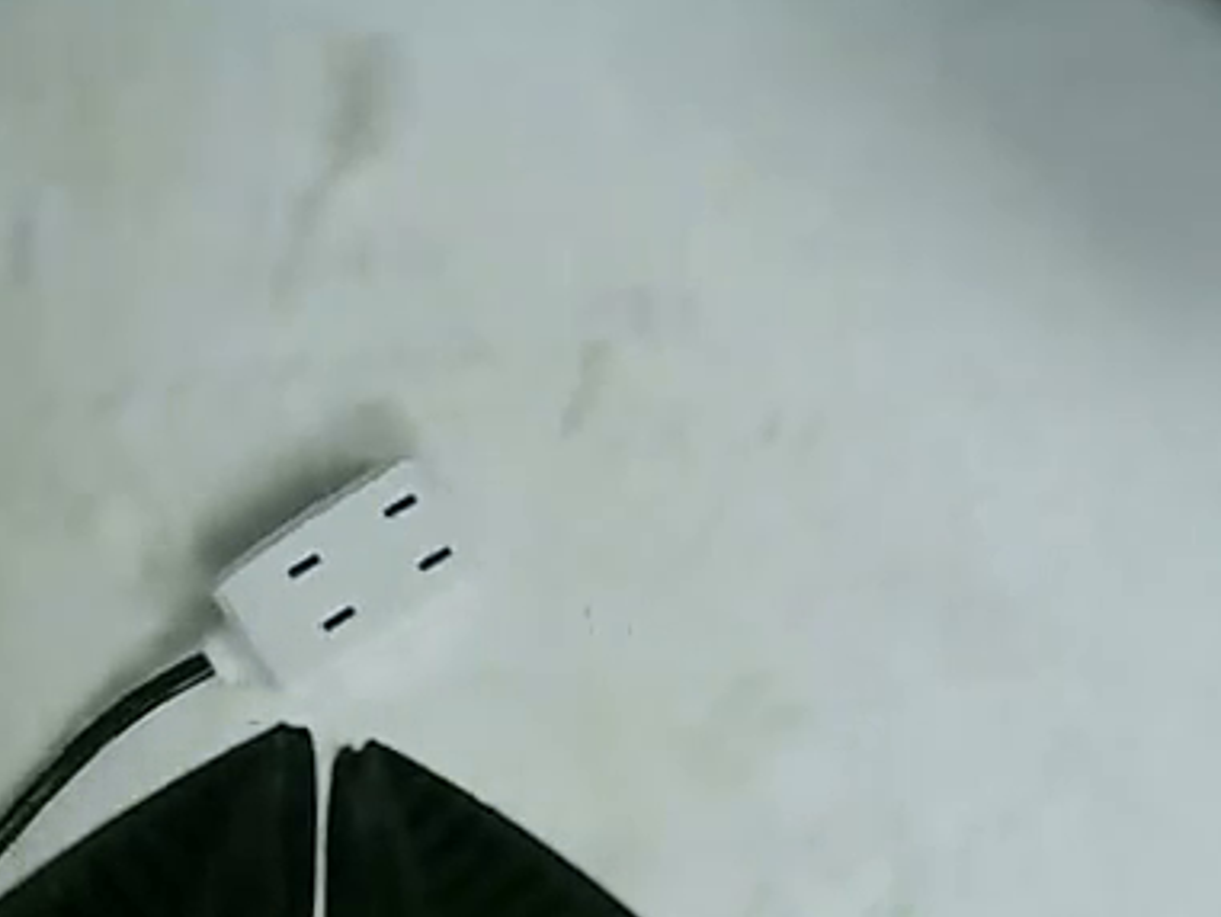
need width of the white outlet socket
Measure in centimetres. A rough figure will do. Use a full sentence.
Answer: The true width of the white outlet socket is 3 cm.
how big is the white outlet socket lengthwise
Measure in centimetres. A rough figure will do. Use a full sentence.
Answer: The longest visible dimension of the white outlet socket is 5 cm.
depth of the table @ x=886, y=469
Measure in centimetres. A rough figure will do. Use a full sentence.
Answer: The table has a depth from the camera of 29 cm.
